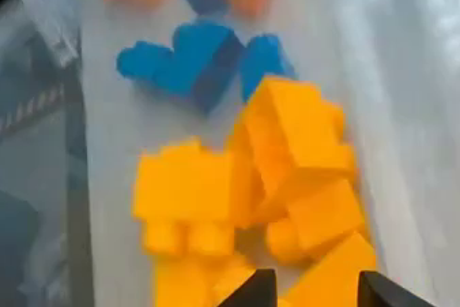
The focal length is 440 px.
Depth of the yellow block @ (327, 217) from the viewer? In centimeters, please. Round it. Around 24 cm
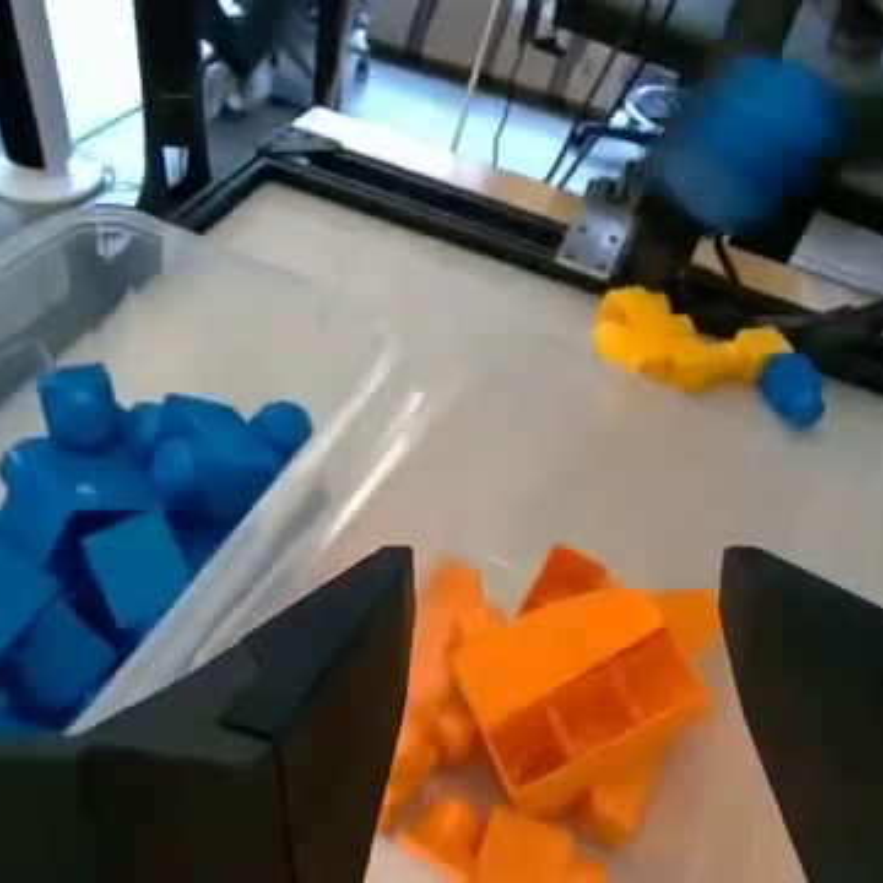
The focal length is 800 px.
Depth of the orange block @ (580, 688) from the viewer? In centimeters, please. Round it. Around 35 cm
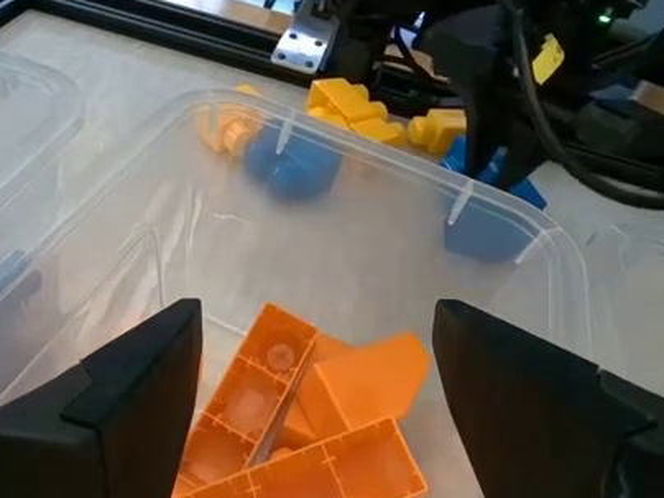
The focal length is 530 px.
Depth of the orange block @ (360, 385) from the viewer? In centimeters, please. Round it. Around 24 cm
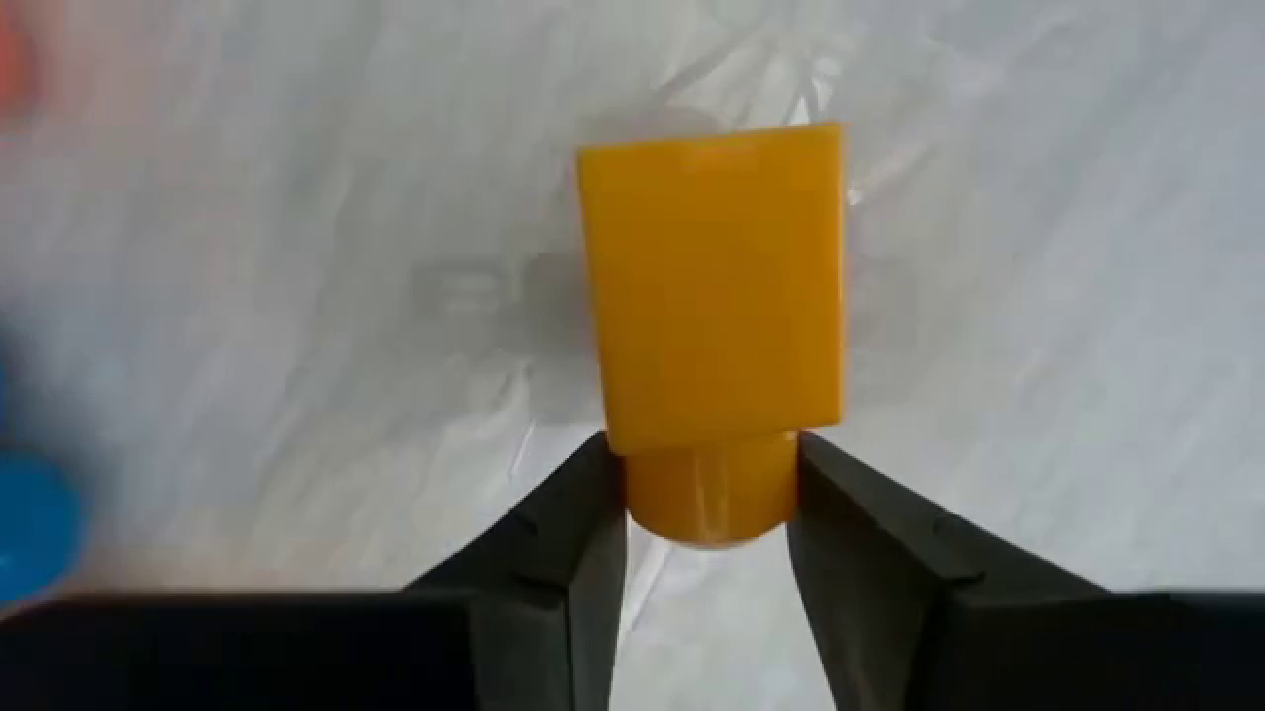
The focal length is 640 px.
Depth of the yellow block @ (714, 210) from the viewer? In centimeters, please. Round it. Around 8 cm
